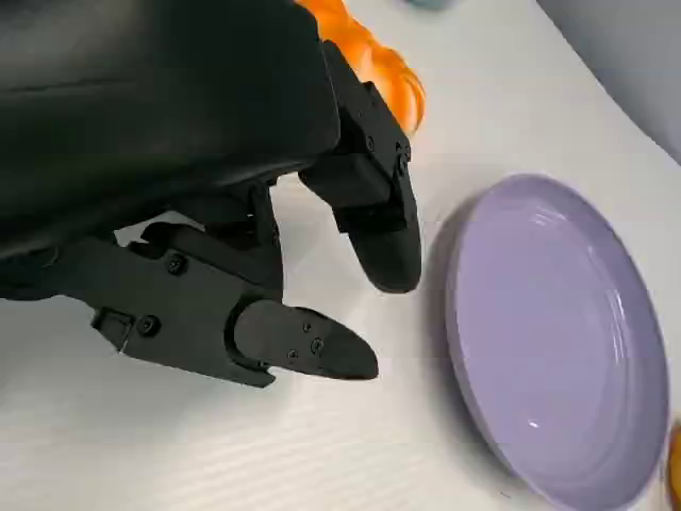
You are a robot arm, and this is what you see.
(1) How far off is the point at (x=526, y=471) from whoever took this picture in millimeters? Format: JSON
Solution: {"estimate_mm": 222}
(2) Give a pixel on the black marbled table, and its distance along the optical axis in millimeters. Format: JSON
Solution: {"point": null, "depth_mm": null}
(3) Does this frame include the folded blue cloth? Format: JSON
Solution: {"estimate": false}
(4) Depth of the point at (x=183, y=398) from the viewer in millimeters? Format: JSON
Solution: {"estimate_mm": 160}
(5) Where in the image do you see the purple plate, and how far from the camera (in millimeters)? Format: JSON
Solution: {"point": [554, 341], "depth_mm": 265}
